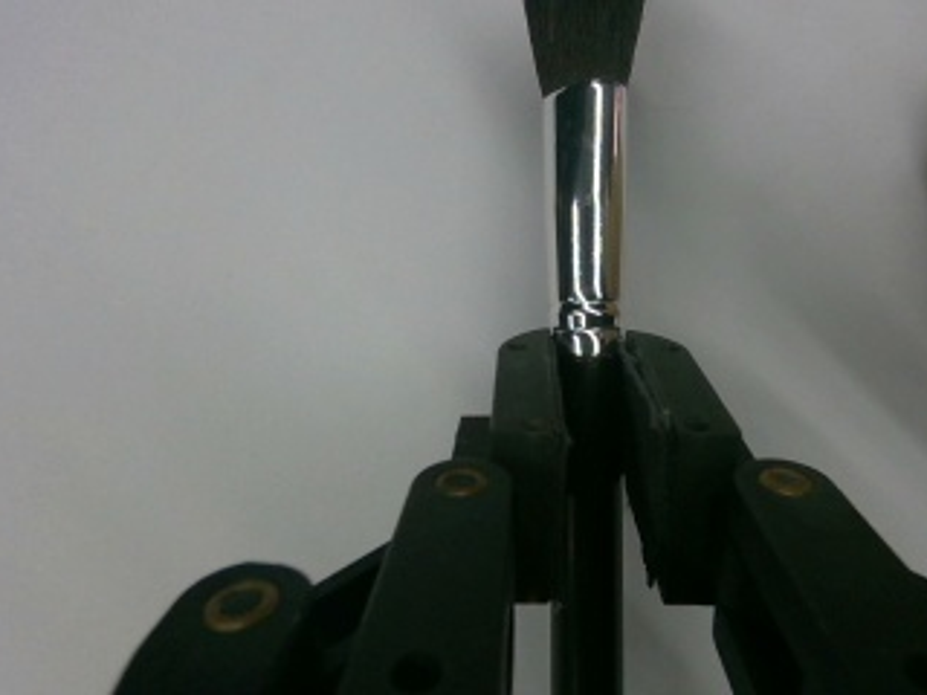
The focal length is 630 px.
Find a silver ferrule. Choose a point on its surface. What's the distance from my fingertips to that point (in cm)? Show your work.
Where the fingertips would meet: at (584, 383), depth ≈ 11.2 cm
Silver ferrule: at (583, 108), depth ≈ 8.7 cm
Forward = object depth - fingertip depth = 8.7 - 11.2 = -2.5 cm
Right of the fingertips ≈ -0.2 cm
Down from the fingertips ≈ -3.9 cm
Straight-line distance = √(forward² + right² + down²) = √((-2.5)² + (-0.2)² + (-3.9)²) = 4.6 cm
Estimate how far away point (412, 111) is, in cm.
13.6
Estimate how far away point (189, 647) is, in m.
0.051
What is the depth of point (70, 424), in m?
0.133
